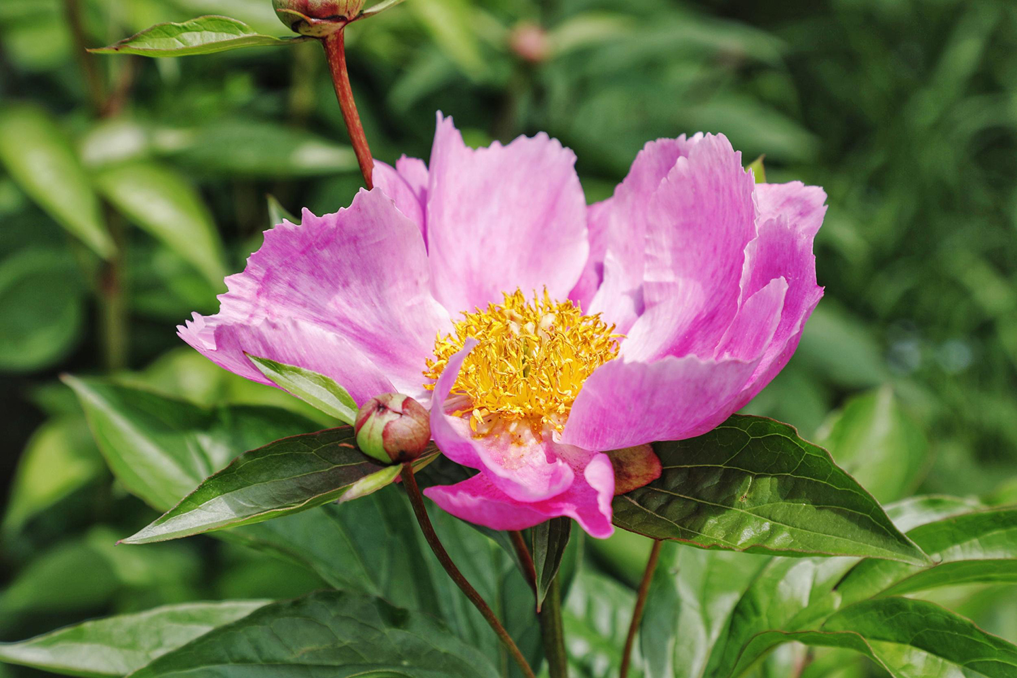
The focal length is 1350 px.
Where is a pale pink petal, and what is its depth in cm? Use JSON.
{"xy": [342, 289], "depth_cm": 23.6}
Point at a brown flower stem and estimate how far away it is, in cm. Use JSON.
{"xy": [348, 104], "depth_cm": 21.0}
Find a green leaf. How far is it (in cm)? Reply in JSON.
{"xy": [761, 498], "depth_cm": 20.6}
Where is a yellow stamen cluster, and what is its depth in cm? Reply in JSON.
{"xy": [524, 361], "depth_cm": 25.9}
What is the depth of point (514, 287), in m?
0.266
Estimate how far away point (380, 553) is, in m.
0.264
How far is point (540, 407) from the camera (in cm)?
25.6
